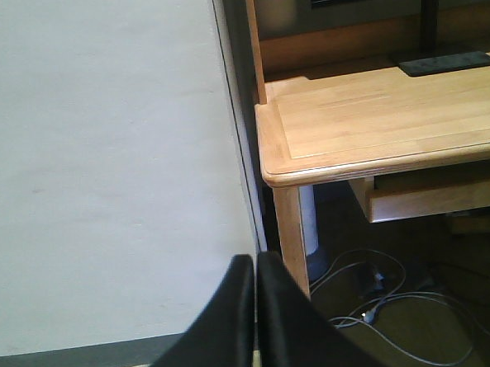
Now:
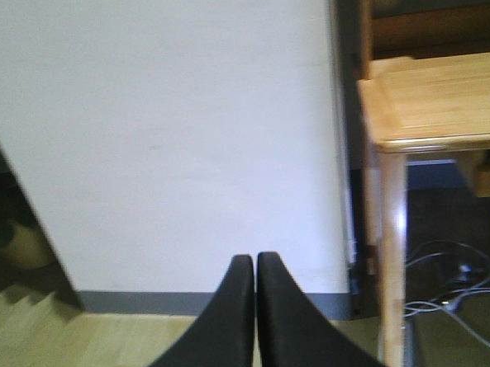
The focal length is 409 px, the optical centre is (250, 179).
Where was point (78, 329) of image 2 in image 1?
out of view
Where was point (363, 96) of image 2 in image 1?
[258, 124]
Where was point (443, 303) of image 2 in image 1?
[361, 316]
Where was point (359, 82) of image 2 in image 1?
[256, 106]
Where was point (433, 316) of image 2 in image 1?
[352, 330]
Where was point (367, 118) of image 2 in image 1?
[260, 148]
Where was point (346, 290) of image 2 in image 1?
hidden
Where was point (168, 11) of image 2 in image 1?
[35, 39]
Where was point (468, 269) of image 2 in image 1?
[382, 276]
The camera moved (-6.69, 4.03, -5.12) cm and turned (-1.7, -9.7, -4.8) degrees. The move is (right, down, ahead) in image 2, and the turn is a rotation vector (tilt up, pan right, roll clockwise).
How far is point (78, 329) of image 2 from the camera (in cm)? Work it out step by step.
In image 1: out of view, so can't triangulate
Estimated depth ≈ 140.3 cm
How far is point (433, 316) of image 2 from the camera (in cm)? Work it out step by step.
In image 1: (352, 330)
Lens distortion: small
Without the rotation = (352, 330) rotated by (1.7, 9.7, 4.8) degrees = (414, 336)
Disparity in y = 336 - 316 = 20 px
Pixels from centre = 336 - 179 = 157 px
Depth = (focal length × move down - pixels from centre × move ahead) / disparity = (409 × 4.03 - 157 × (-5.12)) / 20 = (1648.27 - (-803.84)) / 20 = 2452.11 / 20 = 122.6 cm
